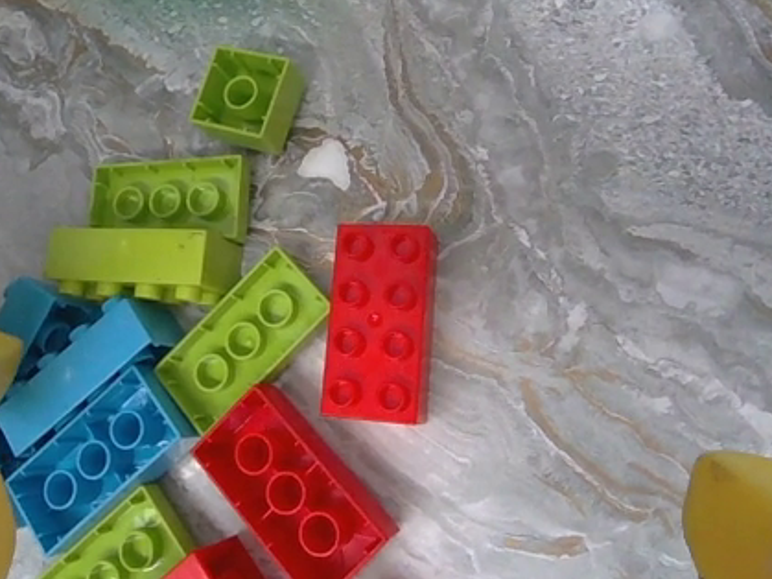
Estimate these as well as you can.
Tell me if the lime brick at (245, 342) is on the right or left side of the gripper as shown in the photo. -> left
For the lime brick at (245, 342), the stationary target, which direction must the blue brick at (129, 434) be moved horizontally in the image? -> right
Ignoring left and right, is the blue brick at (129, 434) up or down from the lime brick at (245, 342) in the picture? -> down
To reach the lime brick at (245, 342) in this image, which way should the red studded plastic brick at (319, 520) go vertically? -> up
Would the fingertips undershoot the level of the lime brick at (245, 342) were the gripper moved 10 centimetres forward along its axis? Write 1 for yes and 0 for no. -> 1
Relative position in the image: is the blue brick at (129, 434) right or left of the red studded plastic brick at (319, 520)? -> left
